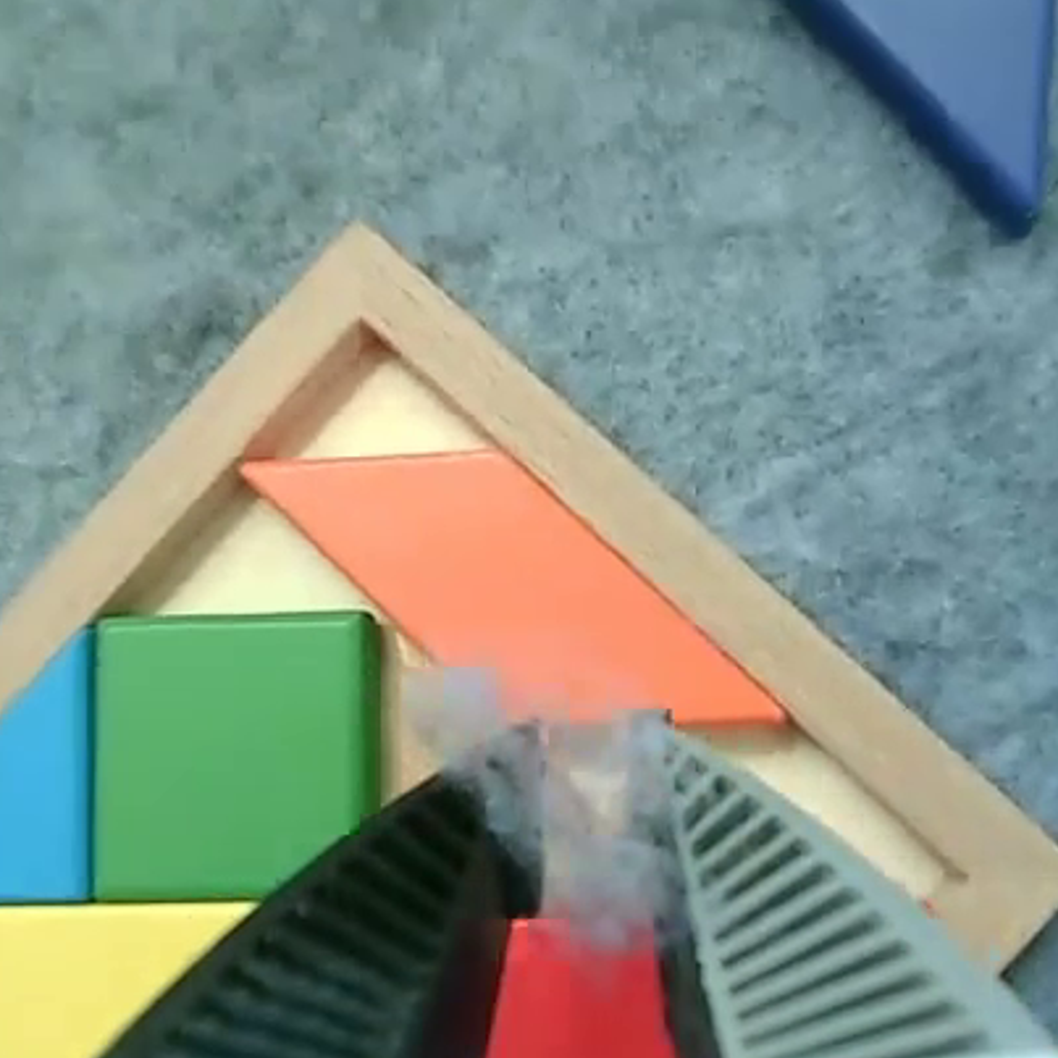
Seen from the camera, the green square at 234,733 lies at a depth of 147mm.
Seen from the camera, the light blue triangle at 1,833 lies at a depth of 150mm.
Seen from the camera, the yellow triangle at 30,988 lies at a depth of 147mm.
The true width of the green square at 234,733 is 36mm.
